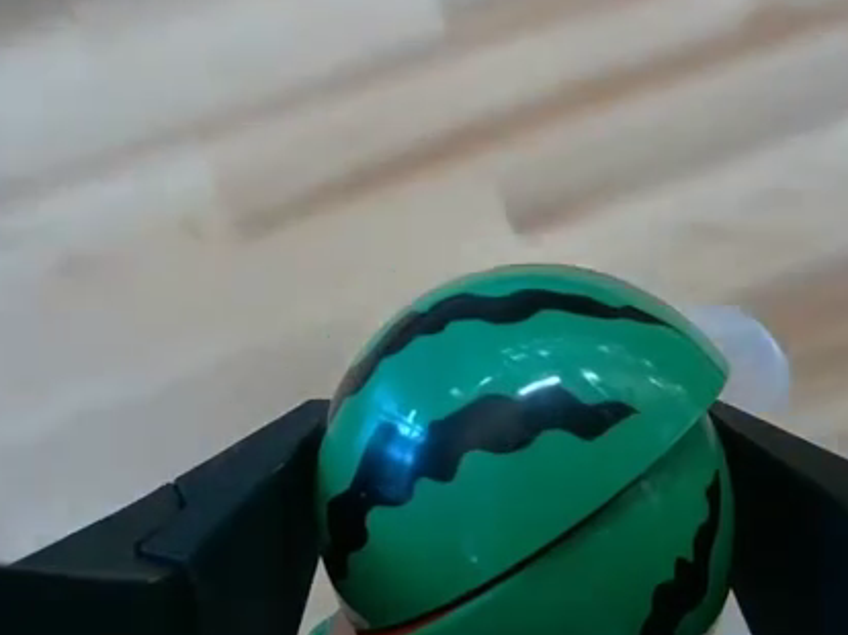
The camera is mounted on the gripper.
Prompt: open gripper how much for the dark green striped melon ball?
Response: 3.6 centimeters

Prompt: What length does the dark green striped melon ball have?
Response: 5.5 centimeters

